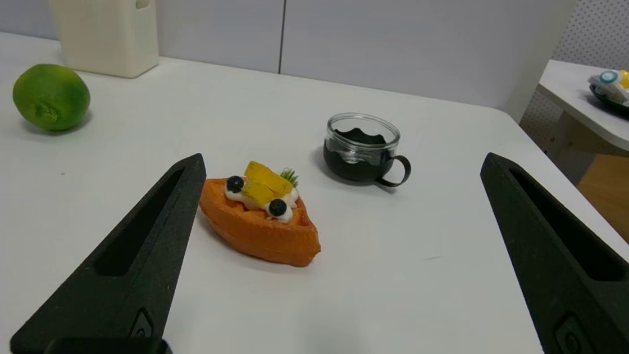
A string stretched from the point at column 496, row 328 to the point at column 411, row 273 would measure 7 centimetres.
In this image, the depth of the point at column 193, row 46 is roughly 64 centimetres.
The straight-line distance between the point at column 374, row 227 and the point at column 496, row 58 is 44 centimetres.
